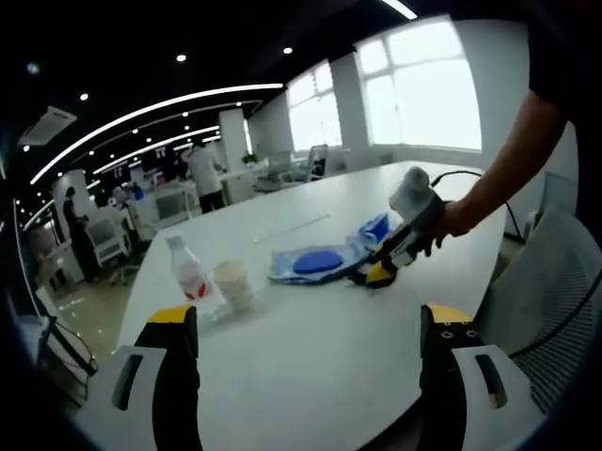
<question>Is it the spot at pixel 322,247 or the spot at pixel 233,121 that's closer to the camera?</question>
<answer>The spot at pixel 322,247</answer>
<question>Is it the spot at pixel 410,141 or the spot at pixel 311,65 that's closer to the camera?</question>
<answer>The spot at pixel 410,141</answer>
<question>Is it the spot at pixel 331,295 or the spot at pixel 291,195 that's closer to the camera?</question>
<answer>The spot at pixel 331,295</answer>
